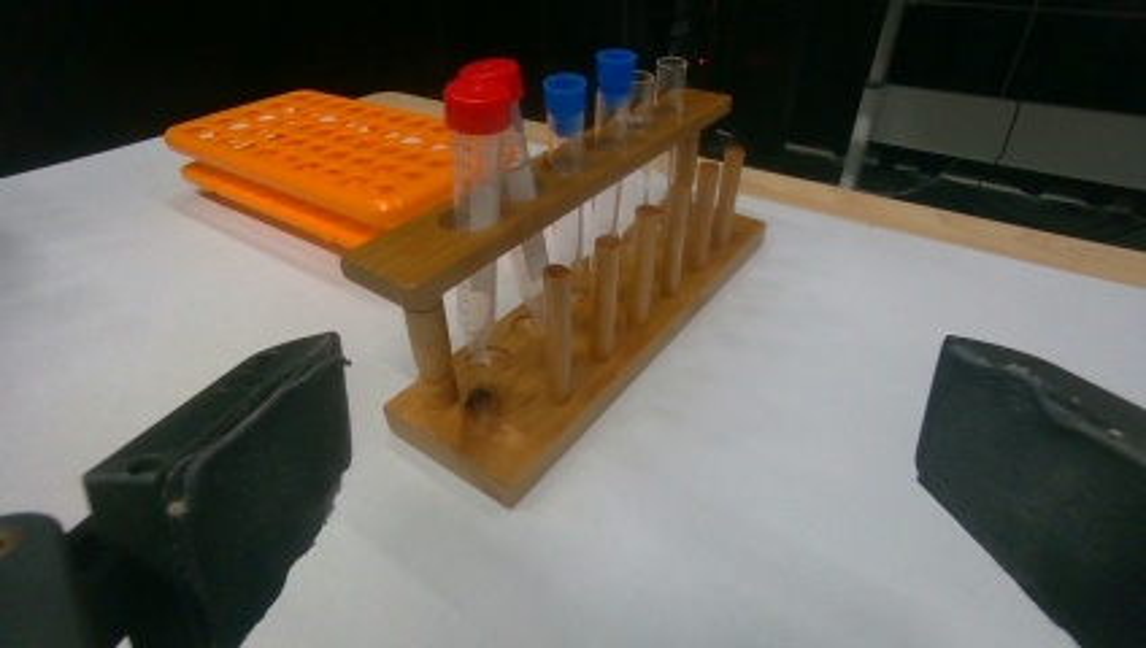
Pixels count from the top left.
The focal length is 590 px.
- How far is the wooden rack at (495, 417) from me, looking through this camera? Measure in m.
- 0.230 m
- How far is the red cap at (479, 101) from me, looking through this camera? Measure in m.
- 0.189 m
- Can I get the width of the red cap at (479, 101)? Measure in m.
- 0.020 m
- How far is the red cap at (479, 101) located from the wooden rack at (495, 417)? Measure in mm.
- 116 mm
